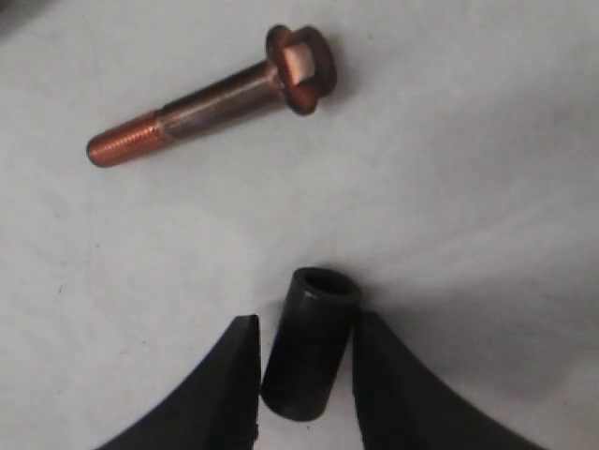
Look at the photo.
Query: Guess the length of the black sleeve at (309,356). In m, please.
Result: 0.037 meters
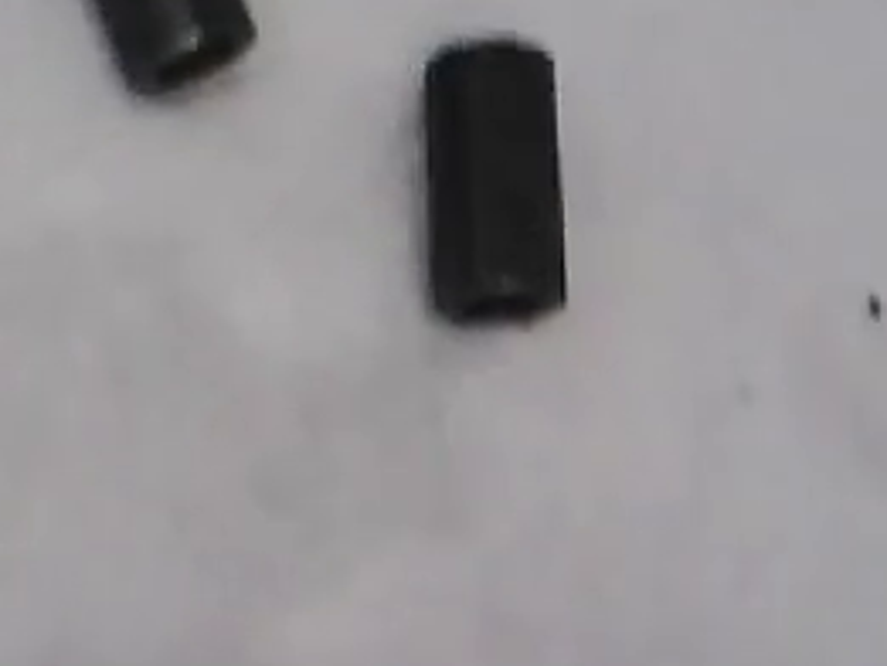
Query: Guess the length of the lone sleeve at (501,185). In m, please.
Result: 0.038 meters
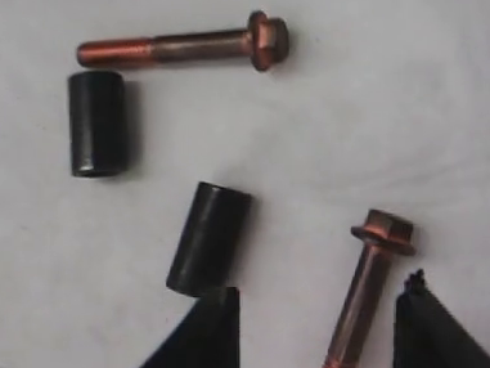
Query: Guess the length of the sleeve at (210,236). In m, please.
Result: 0.033 meters
